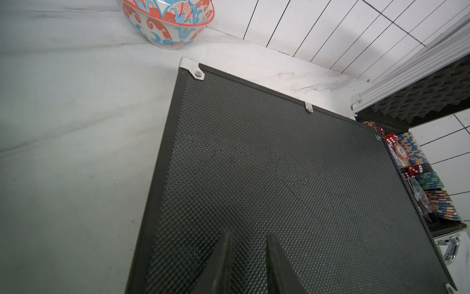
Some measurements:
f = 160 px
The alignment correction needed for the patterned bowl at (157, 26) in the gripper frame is 10 centimeters left and 12 centimeters up.
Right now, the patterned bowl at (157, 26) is 23 centimeters from the gripper tips.
